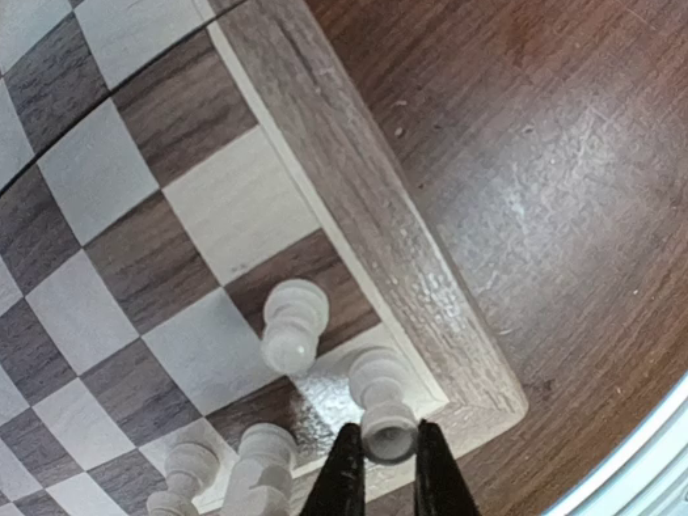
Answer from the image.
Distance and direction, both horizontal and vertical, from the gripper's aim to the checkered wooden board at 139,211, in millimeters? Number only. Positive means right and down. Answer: -65, -45
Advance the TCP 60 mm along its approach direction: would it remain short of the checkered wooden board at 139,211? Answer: No.
